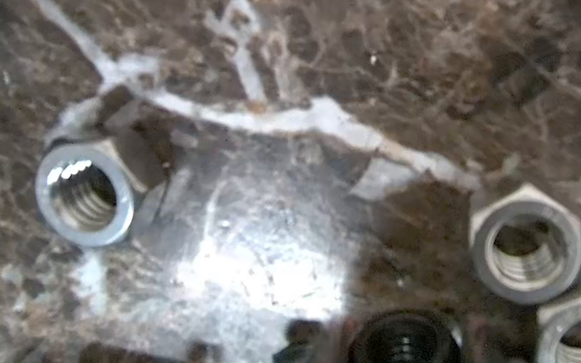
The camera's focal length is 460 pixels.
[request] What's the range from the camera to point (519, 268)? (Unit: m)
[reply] 0.089 meters
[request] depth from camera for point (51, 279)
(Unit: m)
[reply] 0.132 meters
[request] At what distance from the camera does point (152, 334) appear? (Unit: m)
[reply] 0.129 meters
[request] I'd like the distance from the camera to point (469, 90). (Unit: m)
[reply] 0.084 meters
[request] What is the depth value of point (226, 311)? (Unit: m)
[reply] 0.120 meters
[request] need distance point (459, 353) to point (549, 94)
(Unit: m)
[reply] 0.052 meters
